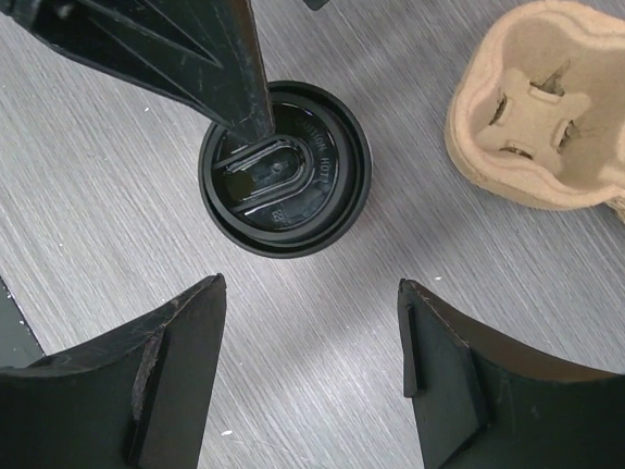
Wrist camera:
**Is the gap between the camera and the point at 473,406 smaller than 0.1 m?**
Yes

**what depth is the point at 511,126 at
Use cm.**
27.2 cm

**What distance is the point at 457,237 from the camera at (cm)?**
29.9 cm

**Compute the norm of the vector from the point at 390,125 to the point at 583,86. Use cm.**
12.0 cm

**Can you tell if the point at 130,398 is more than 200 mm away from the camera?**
No

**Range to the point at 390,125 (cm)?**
30.3 cm

